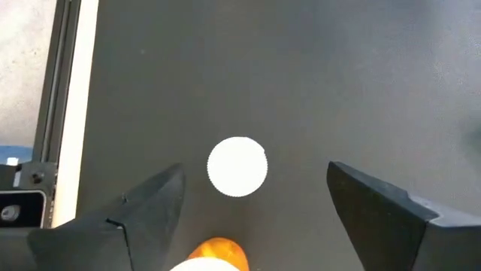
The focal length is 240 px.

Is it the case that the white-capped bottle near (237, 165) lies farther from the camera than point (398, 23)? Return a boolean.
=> false
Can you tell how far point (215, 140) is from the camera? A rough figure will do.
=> 7 inches
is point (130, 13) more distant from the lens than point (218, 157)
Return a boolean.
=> true
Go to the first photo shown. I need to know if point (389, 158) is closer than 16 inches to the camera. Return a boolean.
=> true
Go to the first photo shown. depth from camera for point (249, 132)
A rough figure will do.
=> 7 inches
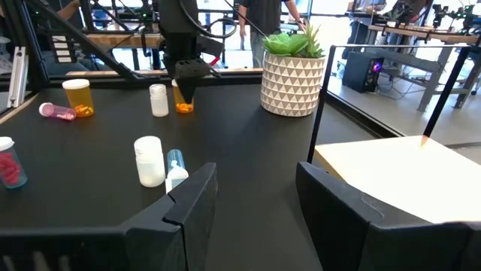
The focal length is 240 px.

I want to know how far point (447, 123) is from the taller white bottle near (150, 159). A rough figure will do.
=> 121 inches
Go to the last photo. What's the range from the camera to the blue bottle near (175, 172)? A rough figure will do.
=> 11 inches
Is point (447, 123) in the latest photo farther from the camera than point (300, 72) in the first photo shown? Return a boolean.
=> true
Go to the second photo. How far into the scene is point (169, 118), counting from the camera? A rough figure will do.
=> 20 inches
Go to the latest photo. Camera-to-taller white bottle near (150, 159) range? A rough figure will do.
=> 12 inches
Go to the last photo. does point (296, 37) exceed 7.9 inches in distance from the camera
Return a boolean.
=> true
